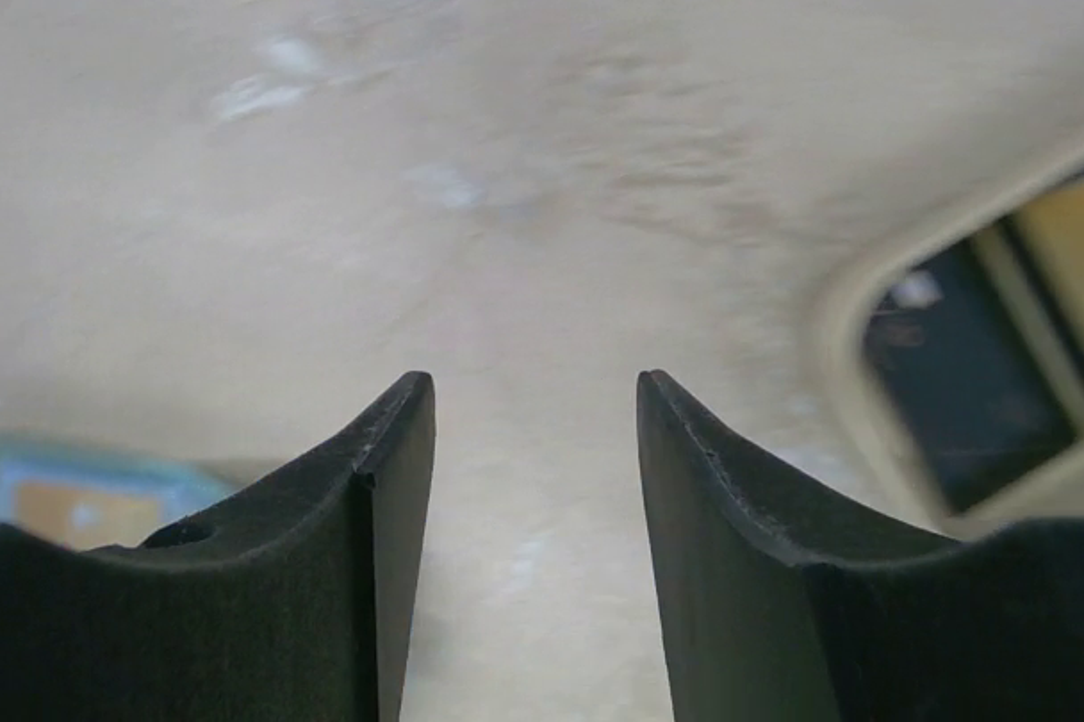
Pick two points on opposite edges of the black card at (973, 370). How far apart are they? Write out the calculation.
Actual size ≈ 4.8 cm
Endpoints: (897, 413), (1025, 342)
Apparent size = √((1025 - 897)² + (413 - 342)²) = 146 px
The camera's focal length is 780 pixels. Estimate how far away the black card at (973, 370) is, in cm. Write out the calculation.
Depth = focal length · actual size / apparent size = 780 · 4.8 / 146 = 25.6 cm
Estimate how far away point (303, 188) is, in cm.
27.2
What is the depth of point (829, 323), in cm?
25.9
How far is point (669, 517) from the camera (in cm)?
11.3
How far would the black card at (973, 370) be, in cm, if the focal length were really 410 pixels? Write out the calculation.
Depth = focal length · actual size / apparent size = 410 · 4.8 / 146 = 13.5 cm
